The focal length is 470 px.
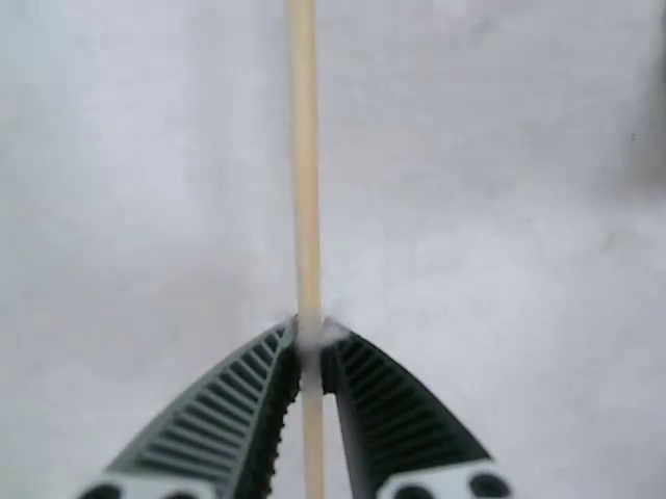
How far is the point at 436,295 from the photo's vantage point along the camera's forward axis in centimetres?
15.9

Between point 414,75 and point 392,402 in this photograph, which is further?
point 414,75

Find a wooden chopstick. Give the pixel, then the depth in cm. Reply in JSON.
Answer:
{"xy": [304, 156], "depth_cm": 14.7}

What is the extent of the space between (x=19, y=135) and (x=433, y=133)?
131 millimetres

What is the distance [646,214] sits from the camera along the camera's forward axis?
0.149 metres

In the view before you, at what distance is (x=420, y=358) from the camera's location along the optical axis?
16.6cm

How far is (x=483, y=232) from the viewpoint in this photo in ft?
0.500

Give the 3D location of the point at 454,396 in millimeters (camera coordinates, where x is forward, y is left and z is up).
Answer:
(170, -43, -53)

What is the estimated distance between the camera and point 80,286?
16.4cm

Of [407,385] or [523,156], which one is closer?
[407,385]

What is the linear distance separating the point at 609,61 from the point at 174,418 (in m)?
0.148

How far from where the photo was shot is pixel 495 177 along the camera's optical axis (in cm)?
14.7

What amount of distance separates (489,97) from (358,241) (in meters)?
0.059

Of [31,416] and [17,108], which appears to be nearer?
[17,108]

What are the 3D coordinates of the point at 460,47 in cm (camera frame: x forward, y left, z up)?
(13.6, -3.7, 5.9)

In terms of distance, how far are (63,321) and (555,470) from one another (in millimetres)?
189

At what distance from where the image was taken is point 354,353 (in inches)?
4.64

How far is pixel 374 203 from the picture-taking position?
0.151 meters
